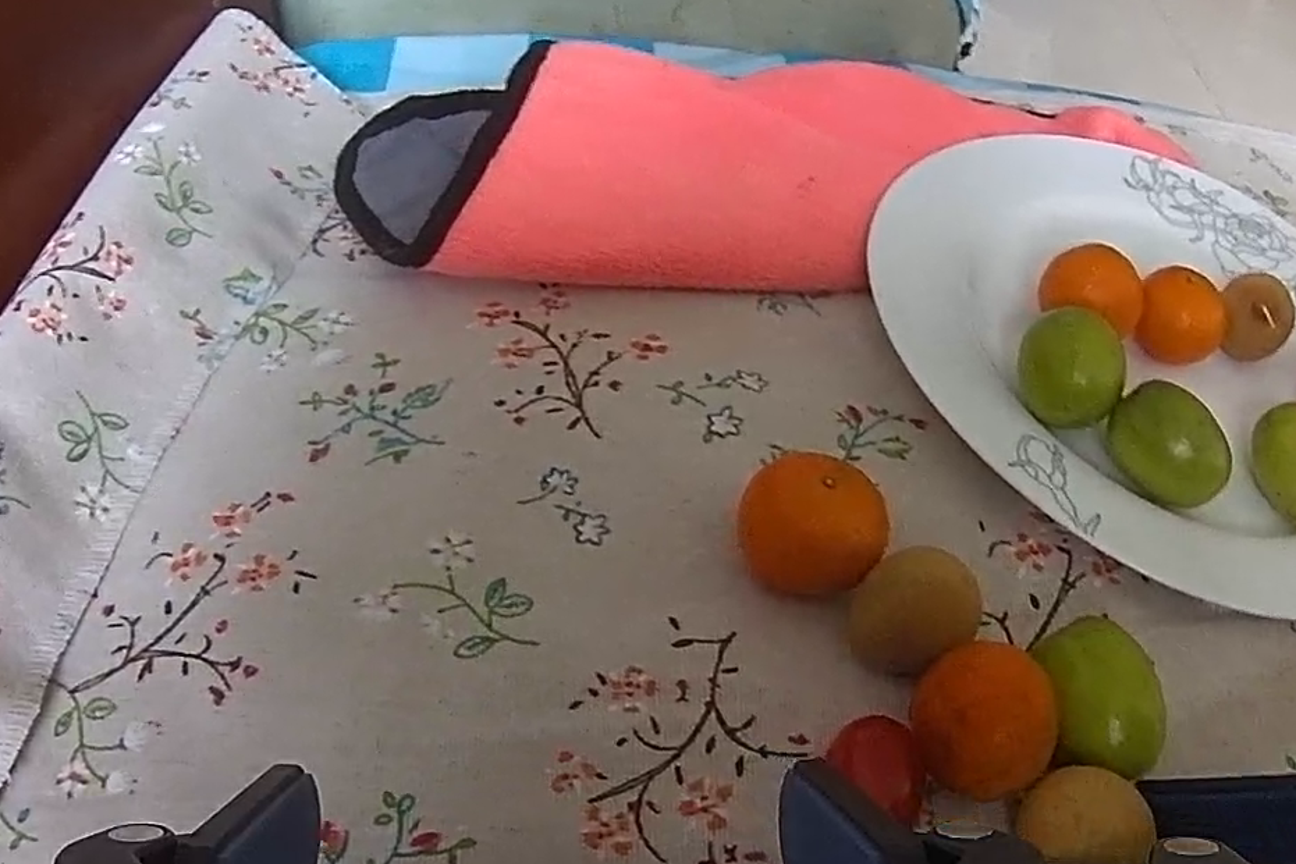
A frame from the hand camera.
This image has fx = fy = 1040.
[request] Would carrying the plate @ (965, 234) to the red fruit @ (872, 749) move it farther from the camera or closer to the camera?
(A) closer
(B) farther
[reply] A
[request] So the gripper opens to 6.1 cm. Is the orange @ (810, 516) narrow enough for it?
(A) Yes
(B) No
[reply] A
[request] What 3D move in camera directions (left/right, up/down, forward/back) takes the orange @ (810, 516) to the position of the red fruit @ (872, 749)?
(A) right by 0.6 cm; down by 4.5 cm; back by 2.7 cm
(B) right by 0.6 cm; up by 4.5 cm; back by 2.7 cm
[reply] A
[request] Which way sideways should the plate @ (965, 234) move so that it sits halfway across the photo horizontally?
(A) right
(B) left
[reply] B
